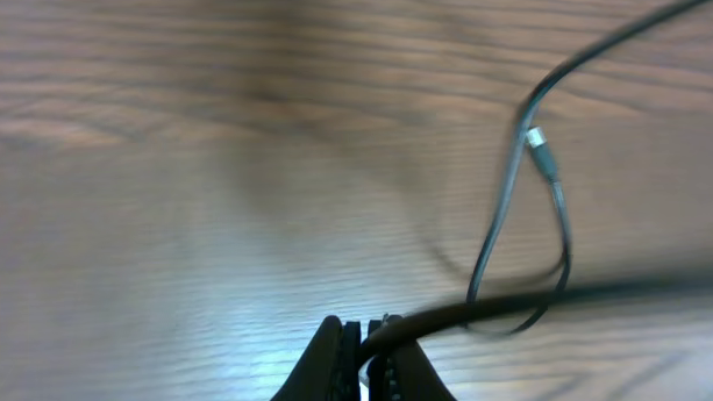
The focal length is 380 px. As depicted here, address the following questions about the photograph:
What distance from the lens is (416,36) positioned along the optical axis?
9.52 inches

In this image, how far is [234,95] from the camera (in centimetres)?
22.4

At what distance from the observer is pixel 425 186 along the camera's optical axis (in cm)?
24.1

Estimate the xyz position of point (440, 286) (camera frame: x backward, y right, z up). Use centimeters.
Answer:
(-24.2, 5.4, -5.6)

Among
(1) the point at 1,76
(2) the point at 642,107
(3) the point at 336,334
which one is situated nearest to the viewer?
(3) the point at 336,334

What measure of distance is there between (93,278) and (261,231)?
9.4 centimetres

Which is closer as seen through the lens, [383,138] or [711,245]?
[383,138]

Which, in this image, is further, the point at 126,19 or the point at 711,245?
the point at 711,245

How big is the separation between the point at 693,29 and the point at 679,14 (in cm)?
1.6

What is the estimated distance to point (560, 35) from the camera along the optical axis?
0.26 metres

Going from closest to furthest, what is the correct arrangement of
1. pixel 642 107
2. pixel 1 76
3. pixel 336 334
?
pixel 336 334, pixel 1 76, pixel 642 107

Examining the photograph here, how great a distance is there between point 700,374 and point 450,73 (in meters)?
0.29

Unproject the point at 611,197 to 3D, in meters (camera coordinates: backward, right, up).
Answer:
(-0.263, 0.182, 0.002)

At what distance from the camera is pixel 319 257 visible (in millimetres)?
230

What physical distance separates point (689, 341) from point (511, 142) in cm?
20.5

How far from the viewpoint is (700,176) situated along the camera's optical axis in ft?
0.91

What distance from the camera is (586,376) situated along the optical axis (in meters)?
0.26

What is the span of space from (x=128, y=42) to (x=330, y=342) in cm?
22.0

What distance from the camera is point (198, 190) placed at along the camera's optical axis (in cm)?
22.0

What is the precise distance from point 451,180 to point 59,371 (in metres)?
0.25

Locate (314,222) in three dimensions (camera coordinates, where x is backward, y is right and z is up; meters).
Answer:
(-0.230, -0.025, -0.013)

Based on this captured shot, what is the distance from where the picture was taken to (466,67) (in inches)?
9.72

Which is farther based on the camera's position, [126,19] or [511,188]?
[511,188]
